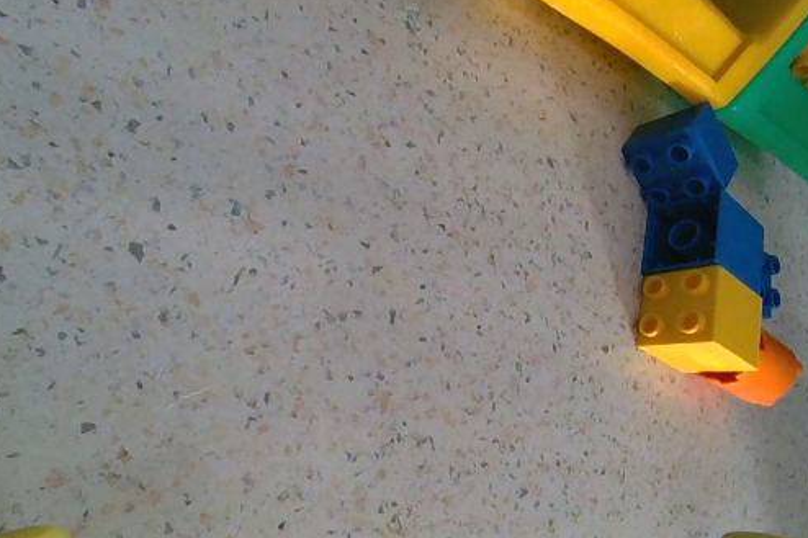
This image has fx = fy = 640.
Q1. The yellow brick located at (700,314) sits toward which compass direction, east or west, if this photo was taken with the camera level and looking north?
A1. east

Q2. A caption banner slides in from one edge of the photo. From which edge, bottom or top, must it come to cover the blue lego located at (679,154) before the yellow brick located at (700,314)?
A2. top

